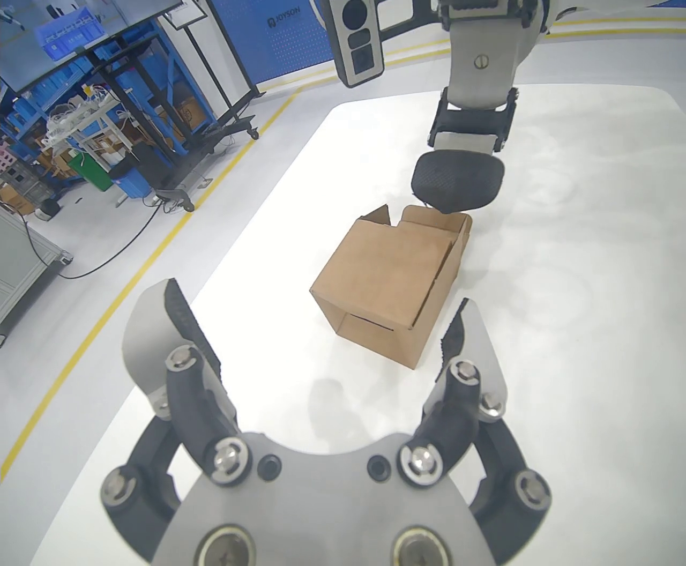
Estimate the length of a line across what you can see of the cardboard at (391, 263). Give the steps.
Physical span ≈ 13.8 cm
Edges: (356, 343), (417, 206)
Apparent span = √((417 − 356)² + (343 − 206)²) = 150 px
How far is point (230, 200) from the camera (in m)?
1.799
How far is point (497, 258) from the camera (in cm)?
25.4
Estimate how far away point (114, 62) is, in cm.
162.2
